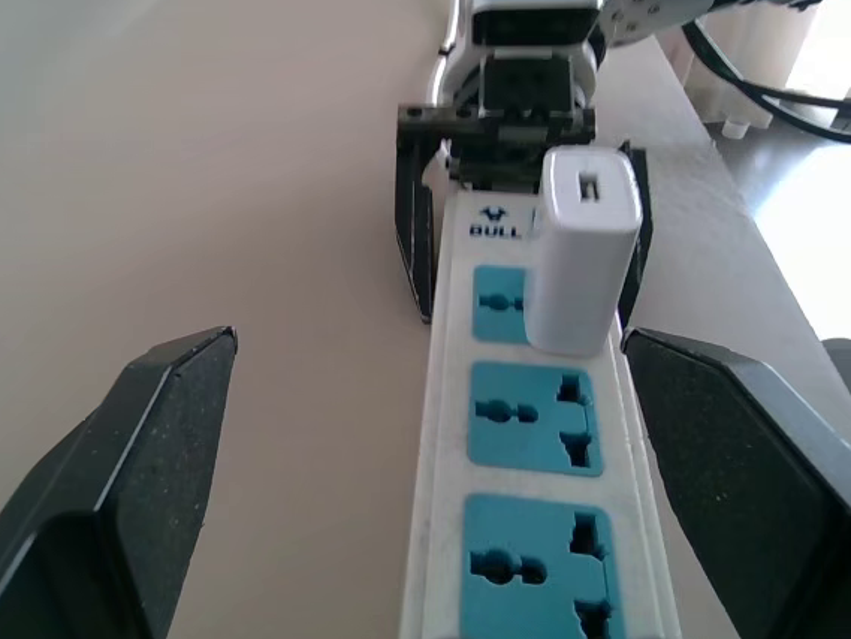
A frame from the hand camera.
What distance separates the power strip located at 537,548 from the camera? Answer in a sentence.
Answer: The camera sees the power strip located at 537,548 at a depth of 13.0 cm.
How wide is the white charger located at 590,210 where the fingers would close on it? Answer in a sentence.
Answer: To fit around the white charger located at 590,210, the fingers should spread 2.1 cm.
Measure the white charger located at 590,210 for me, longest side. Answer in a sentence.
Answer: Judging from the image, the white charger located at 590,210 is about 5.7 cm long.
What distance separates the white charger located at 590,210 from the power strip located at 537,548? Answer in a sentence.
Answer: In the real scene, the white charger located at 590,210 and the power strip located at 537,548 are separated by 7.9 cm, point to point.
